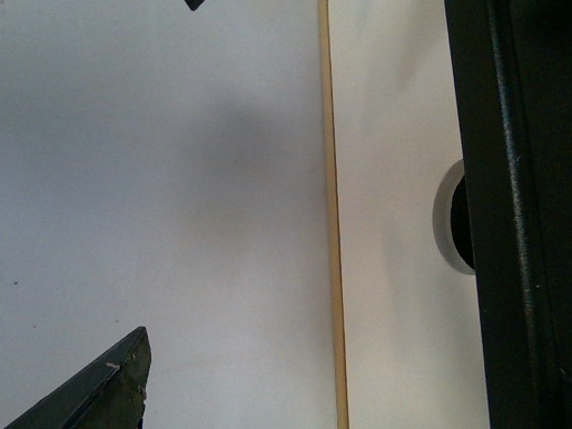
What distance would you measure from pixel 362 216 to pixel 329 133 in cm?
6.7

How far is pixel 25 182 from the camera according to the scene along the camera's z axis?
21.0 centimetres

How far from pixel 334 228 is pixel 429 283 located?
0.091m

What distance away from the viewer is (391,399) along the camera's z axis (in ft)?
0.607

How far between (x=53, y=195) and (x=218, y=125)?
92 millimetres

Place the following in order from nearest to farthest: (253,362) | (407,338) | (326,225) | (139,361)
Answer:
(139,361), (407,338), (253,362), (326,225)

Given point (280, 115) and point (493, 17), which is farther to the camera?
point (280, 115)

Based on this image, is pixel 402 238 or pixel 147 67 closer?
pixel 402 238

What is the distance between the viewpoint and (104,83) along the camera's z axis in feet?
0.768

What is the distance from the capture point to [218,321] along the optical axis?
0.737ft

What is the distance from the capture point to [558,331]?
3.34 inches

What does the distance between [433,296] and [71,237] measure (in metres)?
0.166

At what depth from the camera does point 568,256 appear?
0.086 meters

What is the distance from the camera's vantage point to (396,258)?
0.188 metres

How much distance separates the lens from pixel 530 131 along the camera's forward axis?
0.301 ft

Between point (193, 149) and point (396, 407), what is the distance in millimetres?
163

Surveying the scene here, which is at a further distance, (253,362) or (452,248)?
(253,362)

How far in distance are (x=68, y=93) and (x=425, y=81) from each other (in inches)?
6.79

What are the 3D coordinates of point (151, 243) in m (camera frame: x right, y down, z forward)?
(-0.068, 0.015, 0.223)

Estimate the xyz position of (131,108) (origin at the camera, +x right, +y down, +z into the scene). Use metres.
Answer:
(-0.081, -0.056, 0.236)

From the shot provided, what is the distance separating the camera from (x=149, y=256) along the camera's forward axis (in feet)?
0.727

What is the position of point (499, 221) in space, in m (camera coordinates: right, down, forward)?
(0.044, 0.002, 0.091)

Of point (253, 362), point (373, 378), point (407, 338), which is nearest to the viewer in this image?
point (407, 338)
